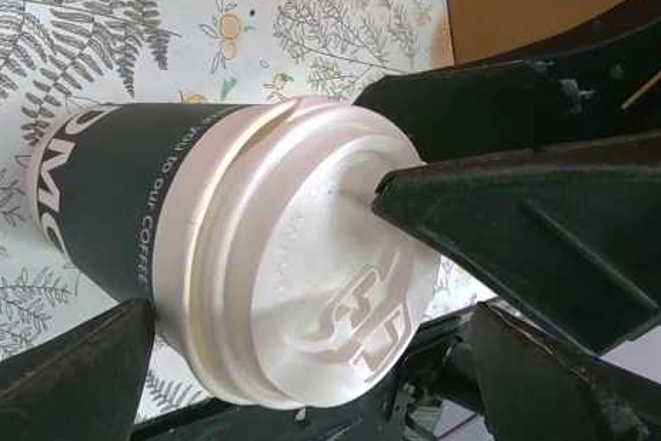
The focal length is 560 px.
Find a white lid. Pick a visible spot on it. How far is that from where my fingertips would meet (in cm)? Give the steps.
Where the fingertips would meet: pixel (312, 314), depth: about 14.9 cm
White lid: pixel (314, 291), depth: about 14.4 cm
Forward = object depth - fingertip depth = 14.4 - 14.9 = -0.5 cm
Right of the fingertips: about 0.1 cm
Down from the fingertips: about -0.6 cm
Total distance = sqrt(forward^2 + right^2 + down^2) = sqrt((-0.5)^2 + 0.1^2 + (-0.6)^2) = 0.8 cm
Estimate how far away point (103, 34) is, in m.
0.21
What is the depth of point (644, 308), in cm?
14.9
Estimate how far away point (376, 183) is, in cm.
15.1
